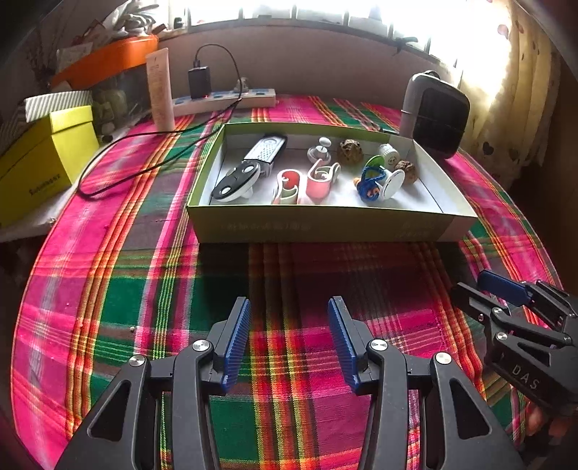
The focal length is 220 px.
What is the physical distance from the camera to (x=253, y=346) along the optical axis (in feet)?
0.376

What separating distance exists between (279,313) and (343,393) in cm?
6.0

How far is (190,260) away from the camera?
0.481 ft

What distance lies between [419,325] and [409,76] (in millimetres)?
704

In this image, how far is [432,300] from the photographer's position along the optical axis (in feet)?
0.448

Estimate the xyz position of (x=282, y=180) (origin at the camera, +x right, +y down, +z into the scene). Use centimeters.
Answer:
(-0.5, -5.3, 17.7)

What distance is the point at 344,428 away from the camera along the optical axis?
0.086m

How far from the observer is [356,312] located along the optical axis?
0.130 meters

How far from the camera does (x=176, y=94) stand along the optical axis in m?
0.449

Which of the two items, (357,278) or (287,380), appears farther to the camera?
(357,278)

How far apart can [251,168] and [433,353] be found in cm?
19.6

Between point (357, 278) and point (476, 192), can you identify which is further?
point (476, 192)

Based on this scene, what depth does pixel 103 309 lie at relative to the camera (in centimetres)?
11.5

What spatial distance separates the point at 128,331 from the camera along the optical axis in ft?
0.357

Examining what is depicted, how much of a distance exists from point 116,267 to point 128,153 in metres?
0.219

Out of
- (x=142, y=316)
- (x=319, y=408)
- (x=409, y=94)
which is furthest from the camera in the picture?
(x=409, y=94)

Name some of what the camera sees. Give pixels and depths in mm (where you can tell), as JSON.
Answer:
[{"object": "black-and-silver remote", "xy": [265, 152], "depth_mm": 197}, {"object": "black-and-white gadget", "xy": [237, 180], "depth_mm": 171}, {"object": "shallow green-sided box", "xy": [325, 225], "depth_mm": 146}, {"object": "grey fan heater", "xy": [438, 115], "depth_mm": 234}, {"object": "orange bin", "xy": [108, 58]}, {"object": "yellow box", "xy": [43, 159]}]

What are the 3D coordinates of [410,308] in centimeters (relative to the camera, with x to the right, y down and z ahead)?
(8.4, 4.3, 13.3)
